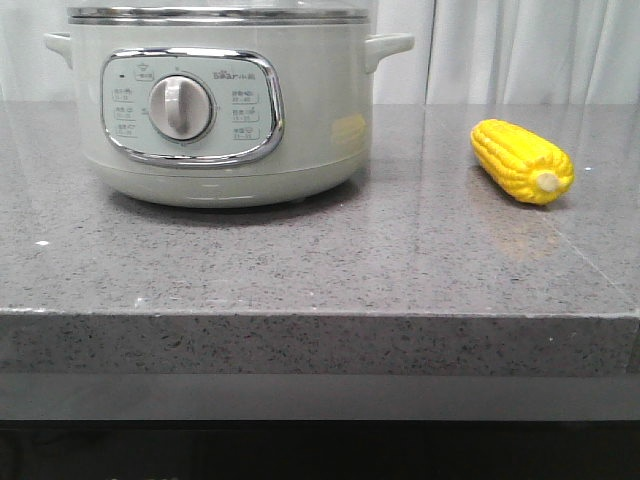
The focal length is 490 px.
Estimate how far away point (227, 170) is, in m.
0.331
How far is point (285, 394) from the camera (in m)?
0.296
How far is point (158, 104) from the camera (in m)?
0.308
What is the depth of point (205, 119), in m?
0.309
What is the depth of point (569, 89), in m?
0.843
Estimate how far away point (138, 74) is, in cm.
31.0
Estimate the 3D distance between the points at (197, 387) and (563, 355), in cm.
20.7
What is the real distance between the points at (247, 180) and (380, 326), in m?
0.143
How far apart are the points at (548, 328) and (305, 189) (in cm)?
18.7
